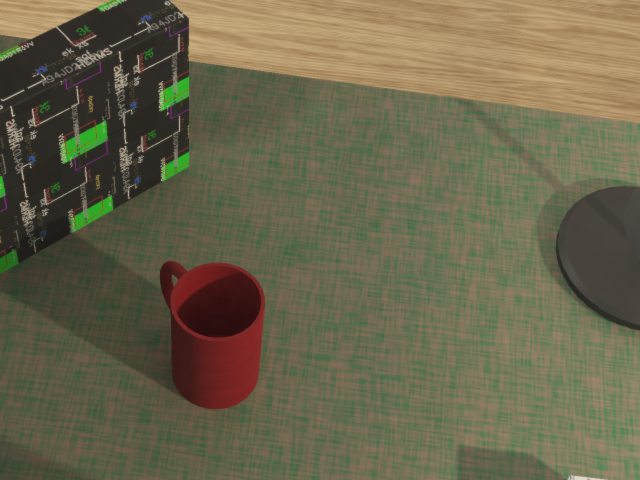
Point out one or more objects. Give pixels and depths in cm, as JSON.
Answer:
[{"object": "mug", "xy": [214, 314], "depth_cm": 99.2}]

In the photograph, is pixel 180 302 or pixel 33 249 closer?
pixel 180 302

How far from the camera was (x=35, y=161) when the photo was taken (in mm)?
968

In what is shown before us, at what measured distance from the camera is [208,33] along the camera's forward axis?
2.484 meters

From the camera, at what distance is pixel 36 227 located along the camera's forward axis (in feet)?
3.373

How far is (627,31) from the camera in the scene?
259.3cm

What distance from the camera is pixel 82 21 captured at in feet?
3.167

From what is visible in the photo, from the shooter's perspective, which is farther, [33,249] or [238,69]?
[238,69]

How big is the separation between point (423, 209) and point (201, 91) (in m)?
0.244

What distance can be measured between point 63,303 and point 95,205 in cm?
9.3

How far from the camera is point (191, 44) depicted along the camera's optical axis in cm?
246.2

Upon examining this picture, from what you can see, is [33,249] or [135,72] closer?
[135,72]

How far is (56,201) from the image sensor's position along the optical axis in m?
1.023

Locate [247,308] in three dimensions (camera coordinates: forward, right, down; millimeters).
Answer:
(968, -57, 54)

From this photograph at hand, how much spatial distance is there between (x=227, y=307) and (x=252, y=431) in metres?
0.099

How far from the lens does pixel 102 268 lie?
1050mm

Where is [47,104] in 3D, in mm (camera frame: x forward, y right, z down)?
(932, -205, -102)

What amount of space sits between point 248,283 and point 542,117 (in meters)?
0.403
